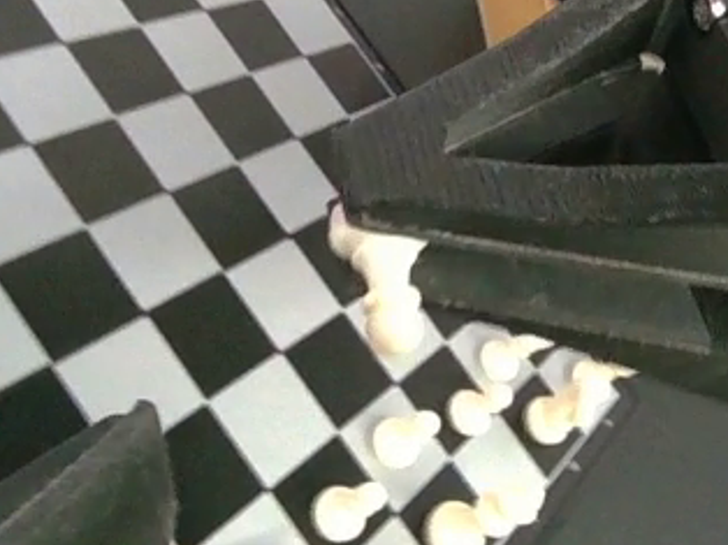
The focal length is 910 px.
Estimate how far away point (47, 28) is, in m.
0.304
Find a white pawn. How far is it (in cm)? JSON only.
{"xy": [344, 509], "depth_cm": 26.9}
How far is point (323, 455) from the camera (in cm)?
28.2
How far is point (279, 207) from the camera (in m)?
0.325
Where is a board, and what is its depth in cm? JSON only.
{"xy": [31, 172], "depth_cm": 27.2}
